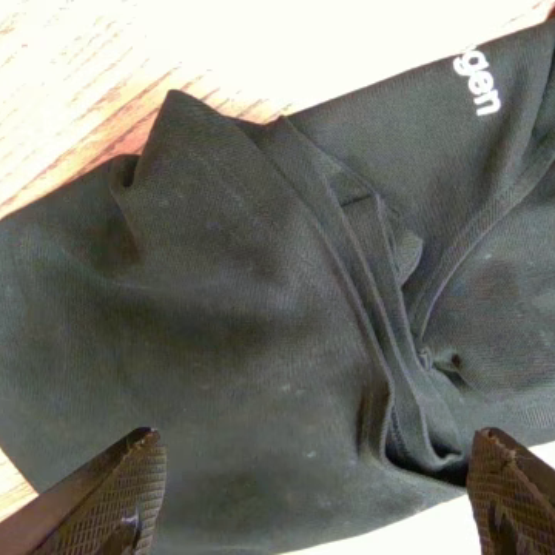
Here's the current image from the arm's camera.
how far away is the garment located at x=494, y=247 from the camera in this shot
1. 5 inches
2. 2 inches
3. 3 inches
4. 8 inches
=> 4.
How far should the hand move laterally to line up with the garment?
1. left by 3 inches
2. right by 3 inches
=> 2.
